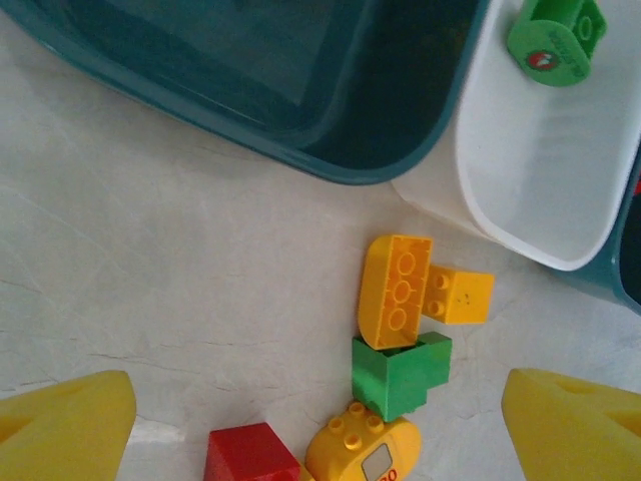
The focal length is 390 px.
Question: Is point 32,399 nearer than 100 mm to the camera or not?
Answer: Yes

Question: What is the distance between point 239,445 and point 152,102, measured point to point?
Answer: 15.9 cm

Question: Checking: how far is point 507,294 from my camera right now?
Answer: 31.2 cm

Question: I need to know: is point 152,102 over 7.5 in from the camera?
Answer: No

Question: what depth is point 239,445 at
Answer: 18.8 cm

